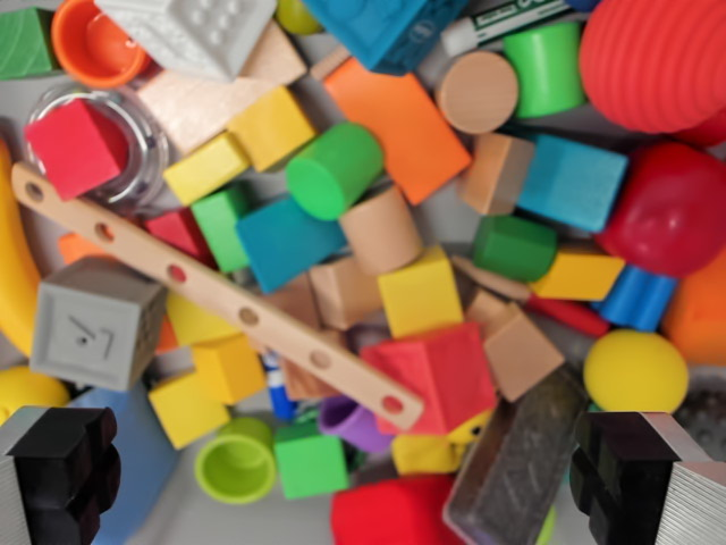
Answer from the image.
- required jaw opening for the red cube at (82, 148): 4.6 cm
